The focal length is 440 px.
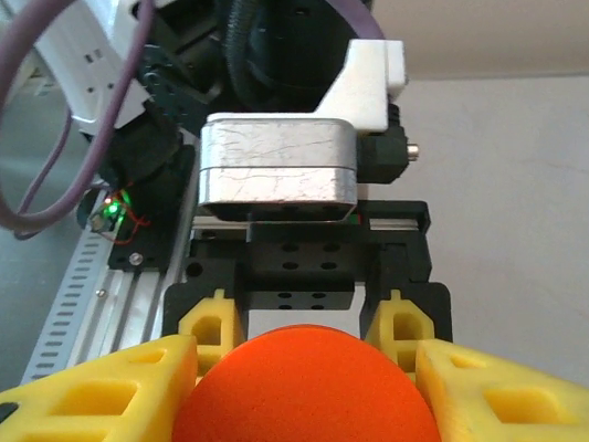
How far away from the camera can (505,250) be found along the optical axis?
1.553 ft

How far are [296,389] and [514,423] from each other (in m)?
0.036

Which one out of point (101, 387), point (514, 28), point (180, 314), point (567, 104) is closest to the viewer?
point (101, 387)

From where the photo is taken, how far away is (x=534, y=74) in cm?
72.0

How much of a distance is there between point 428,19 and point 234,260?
640 millimetres

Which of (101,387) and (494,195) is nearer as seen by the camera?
(101,387)

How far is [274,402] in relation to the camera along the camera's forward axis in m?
0.079

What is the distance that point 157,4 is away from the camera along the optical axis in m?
0.225

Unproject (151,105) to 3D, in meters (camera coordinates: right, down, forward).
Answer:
(-0.141, -0.115, 0.428)

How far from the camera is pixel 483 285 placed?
1.476ft

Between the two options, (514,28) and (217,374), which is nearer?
(217,374)

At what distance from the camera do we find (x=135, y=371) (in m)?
0.077

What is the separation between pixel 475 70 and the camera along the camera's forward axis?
732 mm

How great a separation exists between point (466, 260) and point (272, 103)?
0.346m

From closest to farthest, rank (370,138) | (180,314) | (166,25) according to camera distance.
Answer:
1. (370,138)
2. (180,314)
3. (166,25)

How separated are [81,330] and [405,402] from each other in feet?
1.497

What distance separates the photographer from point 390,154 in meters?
0.120

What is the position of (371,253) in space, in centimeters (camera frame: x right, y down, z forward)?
(3.1, 1.3, 17.4)

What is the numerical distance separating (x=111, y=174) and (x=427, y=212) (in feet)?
1.167

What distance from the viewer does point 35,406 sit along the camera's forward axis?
6.6 cm

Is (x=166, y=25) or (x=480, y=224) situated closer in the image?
(x=166, y=25)

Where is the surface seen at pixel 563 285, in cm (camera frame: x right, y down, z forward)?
(27.7, 6.7, 44.3)

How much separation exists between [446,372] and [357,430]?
1.9cm
